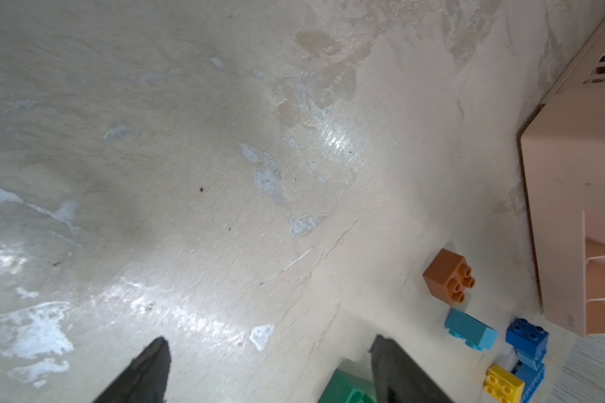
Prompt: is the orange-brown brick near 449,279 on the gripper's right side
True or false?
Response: True.

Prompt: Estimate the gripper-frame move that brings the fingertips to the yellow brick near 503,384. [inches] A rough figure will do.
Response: 11 inches right / 10 inches down / 6 inches forward.

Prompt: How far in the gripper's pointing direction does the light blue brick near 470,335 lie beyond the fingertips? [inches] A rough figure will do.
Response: 4 inches.

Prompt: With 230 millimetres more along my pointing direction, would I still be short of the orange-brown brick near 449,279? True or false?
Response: False.

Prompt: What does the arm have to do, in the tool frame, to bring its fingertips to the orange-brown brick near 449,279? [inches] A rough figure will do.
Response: 6 inches right / 3 inches down / 4 inches forward.

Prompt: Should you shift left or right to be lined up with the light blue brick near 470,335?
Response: Right.

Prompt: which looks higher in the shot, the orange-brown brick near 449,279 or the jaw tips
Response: The orange-brown brick near 449,279.

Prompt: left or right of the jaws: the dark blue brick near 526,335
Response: Right.

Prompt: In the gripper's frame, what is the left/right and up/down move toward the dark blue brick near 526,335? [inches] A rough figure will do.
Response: 12 inches right / 8 inches down.

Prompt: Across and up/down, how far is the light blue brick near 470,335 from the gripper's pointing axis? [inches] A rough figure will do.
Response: 7 inches right / 5 inches down.

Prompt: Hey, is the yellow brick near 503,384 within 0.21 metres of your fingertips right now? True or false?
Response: False.

